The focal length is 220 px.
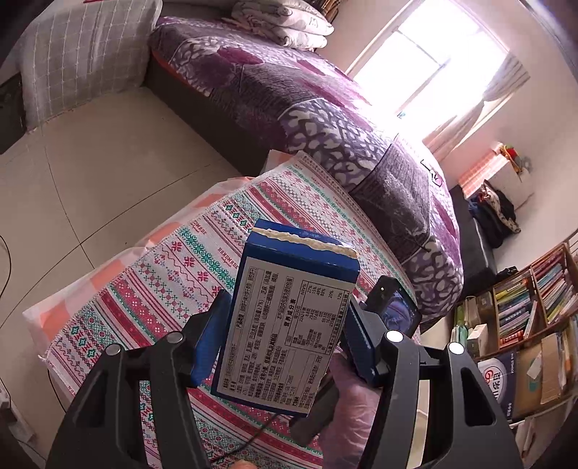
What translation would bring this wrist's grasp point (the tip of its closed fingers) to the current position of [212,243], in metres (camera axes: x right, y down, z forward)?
(-0.107, -0.028, 0.190)

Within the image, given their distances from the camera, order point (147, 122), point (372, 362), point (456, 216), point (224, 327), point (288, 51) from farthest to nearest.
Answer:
1. point (456, 216)
2. point (288, 51)
3. point (147, 122)
4. point (224, 327)
5. point (372, 362)

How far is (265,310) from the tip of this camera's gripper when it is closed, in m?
0.031

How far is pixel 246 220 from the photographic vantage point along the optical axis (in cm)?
37.1

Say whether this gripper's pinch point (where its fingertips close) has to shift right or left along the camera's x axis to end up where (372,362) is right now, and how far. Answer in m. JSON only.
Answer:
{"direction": "right", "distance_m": 0.033}

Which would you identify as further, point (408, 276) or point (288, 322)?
point (408, 276)

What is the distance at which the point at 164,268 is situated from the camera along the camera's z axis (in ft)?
0.871

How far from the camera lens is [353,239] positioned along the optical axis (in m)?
0.478

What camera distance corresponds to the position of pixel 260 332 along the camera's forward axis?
0.330 ft

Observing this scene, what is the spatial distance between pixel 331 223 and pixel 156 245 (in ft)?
1.109

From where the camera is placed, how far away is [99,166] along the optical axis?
1.685ft

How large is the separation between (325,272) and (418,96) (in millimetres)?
2651

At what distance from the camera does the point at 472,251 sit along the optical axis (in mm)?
1114

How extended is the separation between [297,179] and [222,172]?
361 millimetres

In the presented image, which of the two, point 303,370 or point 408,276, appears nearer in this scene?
point 303,370

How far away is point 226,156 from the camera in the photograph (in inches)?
28.99

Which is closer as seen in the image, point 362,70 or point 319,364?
point 319,364

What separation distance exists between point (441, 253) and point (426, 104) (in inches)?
85.27

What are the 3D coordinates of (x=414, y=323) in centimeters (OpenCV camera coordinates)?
(17.0, 11.0, 24.1)

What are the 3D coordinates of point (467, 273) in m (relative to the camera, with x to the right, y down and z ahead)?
(1.158, 0.218, 1.041)

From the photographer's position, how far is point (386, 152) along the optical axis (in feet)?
2.098

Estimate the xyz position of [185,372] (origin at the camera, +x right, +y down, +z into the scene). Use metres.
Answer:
(-0.034, 0.045, 0.060)

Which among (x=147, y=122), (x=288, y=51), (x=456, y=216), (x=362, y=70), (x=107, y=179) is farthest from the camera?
(x=362, y=70)

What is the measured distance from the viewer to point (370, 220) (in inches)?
22.03

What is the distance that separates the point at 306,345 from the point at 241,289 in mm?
42

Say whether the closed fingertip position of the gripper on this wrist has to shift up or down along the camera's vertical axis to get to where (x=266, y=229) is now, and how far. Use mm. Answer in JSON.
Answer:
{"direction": "up", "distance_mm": 40}

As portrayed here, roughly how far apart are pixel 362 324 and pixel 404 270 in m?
0.595
